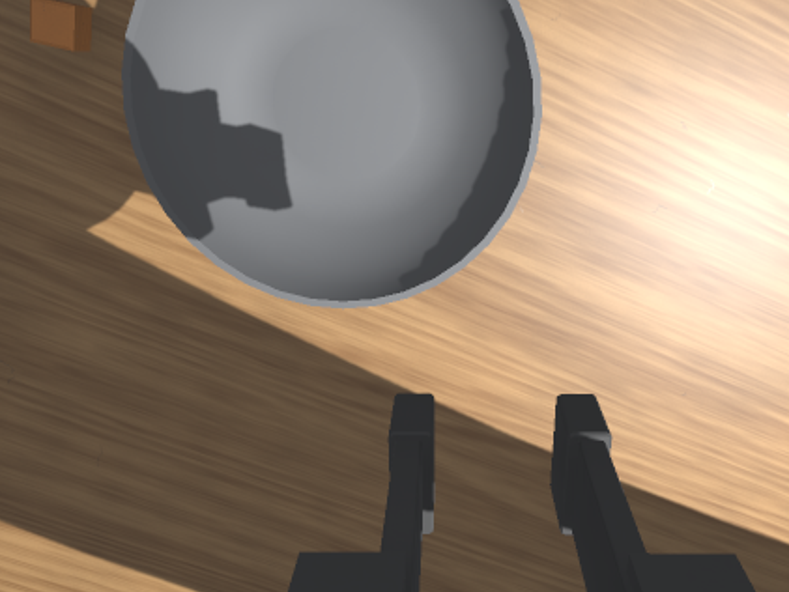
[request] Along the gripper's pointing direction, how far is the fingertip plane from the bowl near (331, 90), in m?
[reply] approx. 0.16m
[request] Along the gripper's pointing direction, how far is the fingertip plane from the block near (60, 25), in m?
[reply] approx. 0.15m
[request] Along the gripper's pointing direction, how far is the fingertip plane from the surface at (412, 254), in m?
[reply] approx. 0.14m
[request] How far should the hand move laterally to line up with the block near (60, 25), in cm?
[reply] 15cm left
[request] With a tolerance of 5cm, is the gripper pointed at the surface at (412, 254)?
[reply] yes
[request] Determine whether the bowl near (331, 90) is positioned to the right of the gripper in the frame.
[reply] no
